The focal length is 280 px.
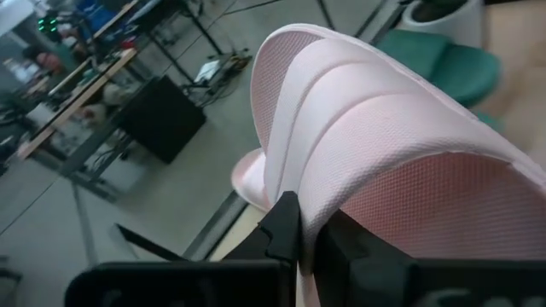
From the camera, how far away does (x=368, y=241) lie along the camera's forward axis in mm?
67

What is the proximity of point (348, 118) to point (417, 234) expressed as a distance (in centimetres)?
7.2

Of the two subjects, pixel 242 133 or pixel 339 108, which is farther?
pixel 242 133

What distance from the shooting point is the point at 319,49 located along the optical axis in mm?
113

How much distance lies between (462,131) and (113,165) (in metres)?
3.550

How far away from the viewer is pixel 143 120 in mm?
2327

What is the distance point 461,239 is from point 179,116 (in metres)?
2.595

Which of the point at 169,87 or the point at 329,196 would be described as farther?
the point at 169,87

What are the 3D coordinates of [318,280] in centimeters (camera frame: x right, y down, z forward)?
(1.3, 3.7, 8.2)

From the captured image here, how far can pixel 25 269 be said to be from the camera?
2.649 metres

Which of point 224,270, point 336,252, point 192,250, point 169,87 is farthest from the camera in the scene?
point 169,87

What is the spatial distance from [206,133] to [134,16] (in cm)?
128.0

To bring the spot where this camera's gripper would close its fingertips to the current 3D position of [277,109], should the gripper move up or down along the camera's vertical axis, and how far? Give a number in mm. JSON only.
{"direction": "up", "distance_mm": 41}

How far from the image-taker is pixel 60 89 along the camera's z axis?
7.848ft

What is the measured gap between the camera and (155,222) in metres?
2.107

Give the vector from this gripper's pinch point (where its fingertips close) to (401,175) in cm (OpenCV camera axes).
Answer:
(4.3, -1.1, 0.7)

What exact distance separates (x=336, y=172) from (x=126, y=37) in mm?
3159

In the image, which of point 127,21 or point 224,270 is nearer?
point 224,270

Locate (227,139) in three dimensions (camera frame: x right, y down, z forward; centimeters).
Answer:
(-40.2, -13.9, 232.2)

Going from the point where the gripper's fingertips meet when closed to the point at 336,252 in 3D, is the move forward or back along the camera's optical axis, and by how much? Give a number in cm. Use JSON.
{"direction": "back", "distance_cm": 4.4}

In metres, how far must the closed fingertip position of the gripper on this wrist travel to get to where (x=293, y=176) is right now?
0.012

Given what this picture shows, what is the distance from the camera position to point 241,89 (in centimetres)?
274.9

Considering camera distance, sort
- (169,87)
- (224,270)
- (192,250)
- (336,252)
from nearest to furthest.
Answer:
(224,270) → (336,252) → (192,250) → (169,87)

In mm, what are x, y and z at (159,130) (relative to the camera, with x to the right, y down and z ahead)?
(-1020, -227, 2417)

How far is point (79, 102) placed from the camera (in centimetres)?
232.2

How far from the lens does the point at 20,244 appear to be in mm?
3070

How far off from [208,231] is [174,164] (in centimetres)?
97.5
